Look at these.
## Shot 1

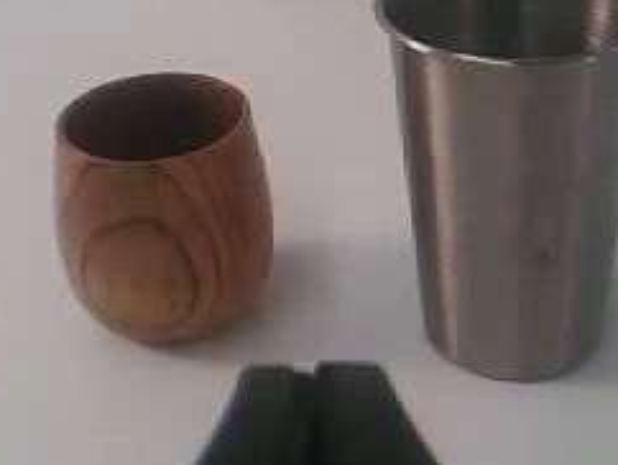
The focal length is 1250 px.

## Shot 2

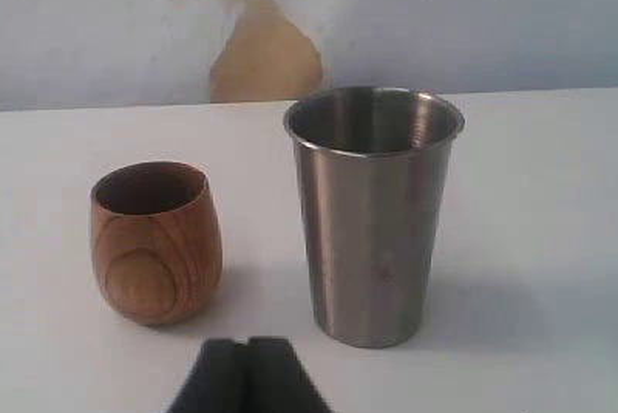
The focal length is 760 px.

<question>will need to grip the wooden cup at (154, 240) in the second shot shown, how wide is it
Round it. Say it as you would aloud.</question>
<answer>Three inches</answer>
